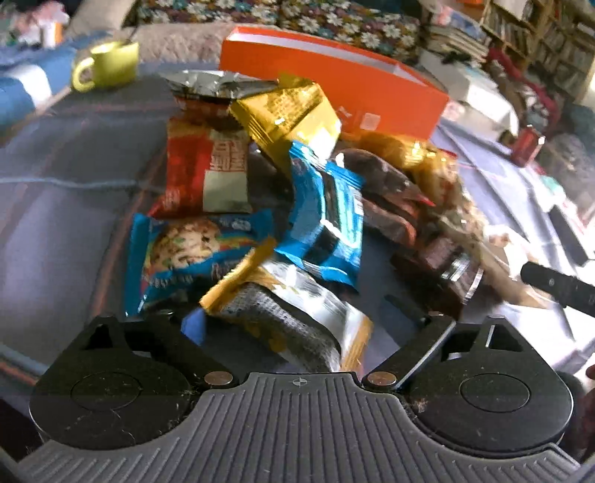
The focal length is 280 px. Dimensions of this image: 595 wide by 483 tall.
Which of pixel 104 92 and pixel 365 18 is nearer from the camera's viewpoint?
pixel 104 92

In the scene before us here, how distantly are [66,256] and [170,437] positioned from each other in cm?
18.0

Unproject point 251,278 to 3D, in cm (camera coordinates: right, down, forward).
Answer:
(-2.6, 2.2, 13.5)

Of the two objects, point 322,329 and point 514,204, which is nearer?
point 322,329

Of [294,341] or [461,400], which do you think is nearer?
[461,400]

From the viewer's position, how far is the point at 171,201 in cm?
17.6

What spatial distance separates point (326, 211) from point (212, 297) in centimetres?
8.3

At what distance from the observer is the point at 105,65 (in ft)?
0.962

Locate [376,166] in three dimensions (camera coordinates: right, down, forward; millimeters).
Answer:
(62, -57, 225)

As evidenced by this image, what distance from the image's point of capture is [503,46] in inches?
49.97

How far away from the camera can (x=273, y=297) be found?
0.130 metres

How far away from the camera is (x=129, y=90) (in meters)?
0.333

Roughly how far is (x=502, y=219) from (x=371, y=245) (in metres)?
0.252

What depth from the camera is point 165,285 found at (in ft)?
0.441

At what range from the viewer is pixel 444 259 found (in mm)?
193

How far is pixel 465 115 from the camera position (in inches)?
37.67

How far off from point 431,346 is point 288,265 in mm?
91
